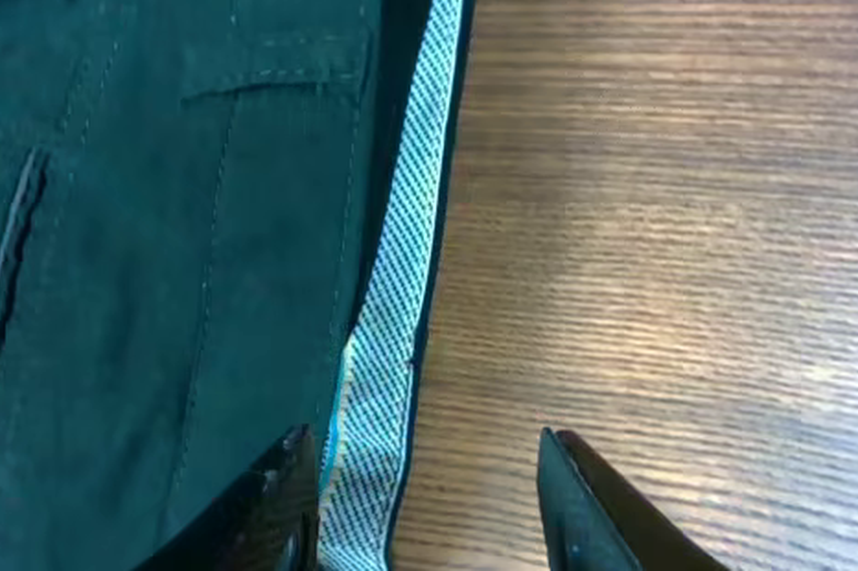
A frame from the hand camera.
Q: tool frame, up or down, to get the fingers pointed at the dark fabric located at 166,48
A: up
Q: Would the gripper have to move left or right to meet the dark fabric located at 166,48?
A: left
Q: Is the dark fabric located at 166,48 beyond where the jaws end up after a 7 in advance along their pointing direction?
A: no
